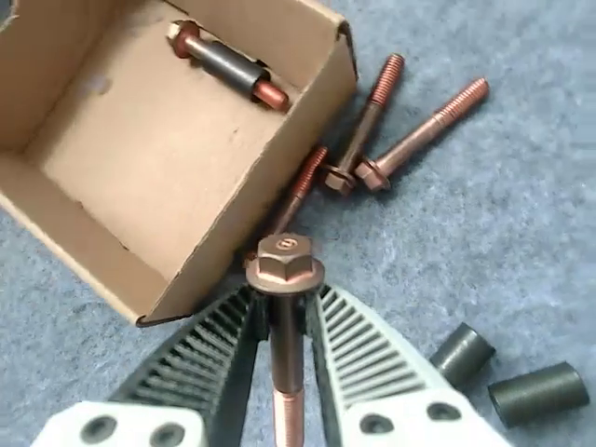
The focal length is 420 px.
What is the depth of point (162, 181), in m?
0.234
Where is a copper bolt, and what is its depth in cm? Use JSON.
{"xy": [303, 183], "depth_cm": 21.0}
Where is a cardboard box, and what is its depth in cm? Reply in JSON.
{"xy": [142, 168], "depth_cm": 23.7}
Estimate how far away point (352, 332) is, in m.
0.103
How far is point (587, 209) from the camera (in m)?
0.187
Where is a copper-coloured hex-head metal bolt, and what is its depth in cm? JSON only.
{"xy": [373, 171], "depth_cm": 19.6}
